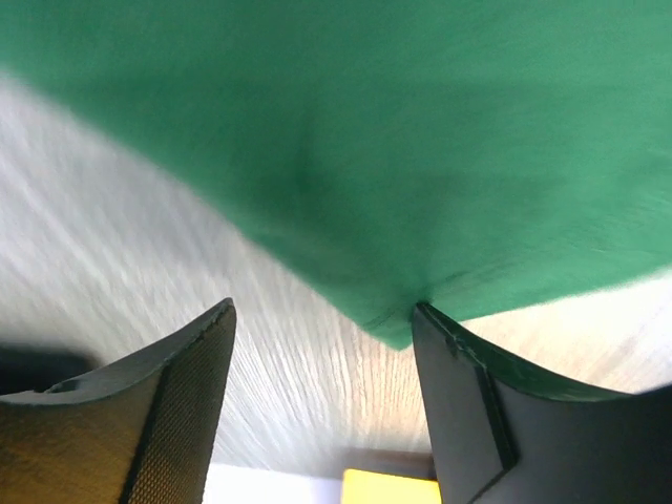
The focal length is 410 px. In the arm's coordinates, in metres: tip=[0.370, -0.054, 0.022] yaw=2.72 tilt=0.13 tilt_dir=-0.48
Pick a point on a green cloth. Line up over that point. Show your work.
Green cloth: pixel (463, 156)
Spot straight below the gripper: (330, 287)
Error right in the picture ≈ 0.034 m
Error up in the picture ≈ 0.063 m
Picture right, in the arm's axes = (cos(yaw), sin(yaw)) = (cos(2.72), sin(2.72)) = (-0.912, 0.409)
Picture up, in the arm's axes = (-sin(yaw), cos(yaw)) = (-0.409, -0.912)
Move = error right · picture right + error up · picture up = 0.034 · (-0.912, 0.409) + 0.063 · (-0.409, -0.912) = (-0.057, -0.044) m
Target = tip + move = (0.370, -0.054) + (-0.057, -0.044) = (0.313, -0.098) m
Length of the move = √((-0.057)² + (-0.044)²) = 0.072 m
Lined up already (within 0.02 m)? 0.072 ≥ 0.02, so no
